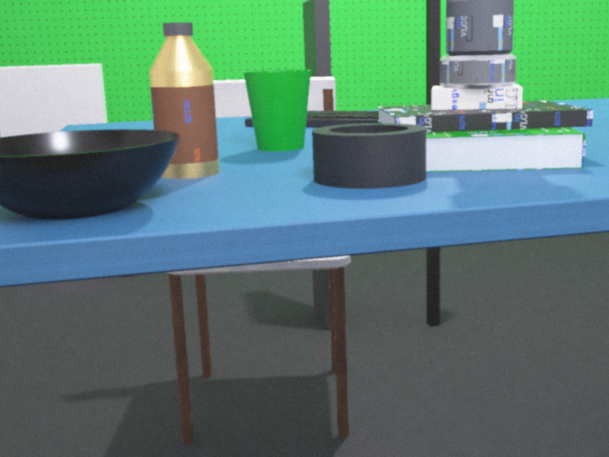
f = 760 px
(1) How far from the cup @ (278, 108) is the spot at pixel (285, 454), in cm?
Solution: 108.8 centimetres.
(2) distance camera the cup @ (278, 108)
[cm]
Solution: 93.3 centimetres.
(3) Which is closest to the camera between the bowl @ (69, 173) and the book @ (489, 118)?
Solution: The bowl.
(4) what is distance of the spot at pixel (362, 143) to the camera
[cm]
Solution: 67.1 centimetres.
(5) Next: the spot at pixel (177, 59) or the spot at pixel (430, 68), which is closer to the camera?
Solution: The spot at pixel (177, 59).
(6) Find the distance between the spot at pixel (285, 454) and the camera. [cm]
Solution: 178.2 centimetres.
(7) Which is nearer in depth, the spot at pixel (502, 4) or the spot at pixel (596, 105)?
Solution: The spot at pixel (502, 4).
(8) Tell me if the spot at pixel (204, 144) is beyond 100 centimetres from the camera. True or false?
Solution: False.
